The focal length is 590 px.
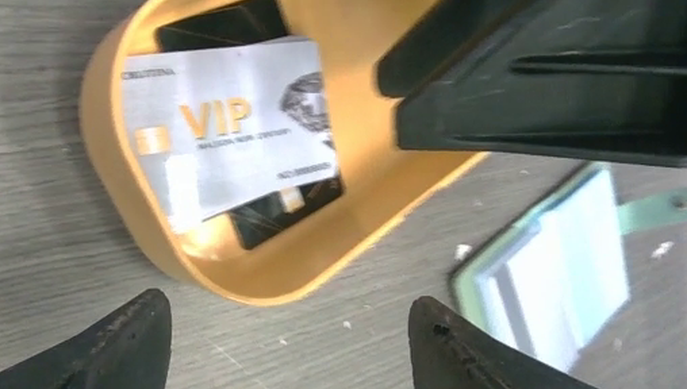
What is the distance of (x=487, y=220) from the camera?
320mm

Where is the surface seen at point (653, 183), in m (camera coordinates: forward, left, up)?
(0.442, -0.224, 0.007)

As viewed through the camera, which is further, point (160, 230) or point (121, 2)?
point (121, 2)

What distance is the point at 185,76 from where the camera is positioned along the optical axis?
0.196m

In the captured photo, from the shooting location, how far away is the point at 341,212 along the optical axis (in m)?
0.233

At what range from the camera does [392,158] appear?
254 millimetres

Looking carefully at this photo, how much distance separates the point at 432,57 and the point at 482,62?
0.060m

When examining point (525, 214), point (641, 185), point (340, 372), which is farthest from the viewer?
point (641, 185)

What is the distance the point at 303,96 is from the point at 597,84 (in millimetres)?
106

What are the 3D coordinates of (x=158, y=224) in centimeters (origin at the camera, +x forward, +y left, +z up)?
(16.4, 5.3, -0.9)

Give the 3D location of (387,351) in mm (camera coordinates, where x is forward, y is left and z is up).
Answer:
(272, -20, -74)

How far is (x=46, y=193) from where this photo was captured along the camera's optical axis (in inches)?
6.96

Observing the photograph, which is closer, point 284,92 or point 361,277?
point 284,92

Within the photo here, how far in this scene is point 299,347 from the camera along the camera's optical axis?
23.9 centimetres

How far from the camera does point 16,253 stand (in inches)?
6.72

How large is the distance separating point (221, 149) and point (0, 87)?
0.234 ft

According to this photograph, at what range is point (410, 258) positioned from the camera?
281 mm

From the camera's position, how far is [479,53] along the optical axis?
15.4 centimetres

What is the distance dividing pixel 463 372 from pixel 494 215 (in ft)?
0.774

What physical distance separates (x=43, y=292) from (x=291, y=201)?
0.093 metres

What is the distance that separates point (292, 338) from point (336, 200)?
59 millimetres

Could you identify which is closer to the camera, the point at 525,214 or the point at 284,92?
the point at 284,92

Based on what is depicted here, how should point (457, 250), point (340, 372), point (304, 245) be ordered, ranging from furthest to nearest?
1. point (457, 250)
2. point (340, 372)
3. point (304, 245)
